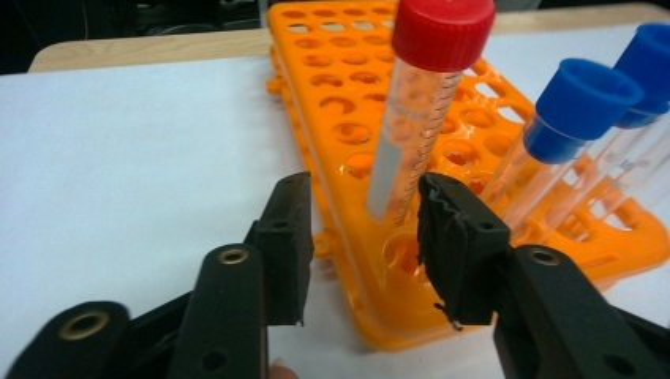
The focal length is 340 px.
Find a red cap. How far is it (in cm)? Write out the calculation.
Pixel: (443, 27)
Opposite edges: (394, 36), (487, 36)
Size in pixels = 487 - 394 = 93 px
Real size ~ 1.9 cm
Depth = focal length * real size / size in pixels = 340 * 1.9 / 93 = 6.9 cm
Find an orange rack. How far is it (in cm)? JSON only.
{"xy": [331, 52], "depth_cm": 20.8}
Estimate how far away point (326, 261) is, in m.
0.167
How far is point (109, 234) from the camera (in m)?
0.169
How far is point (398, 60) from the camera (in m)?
0.080
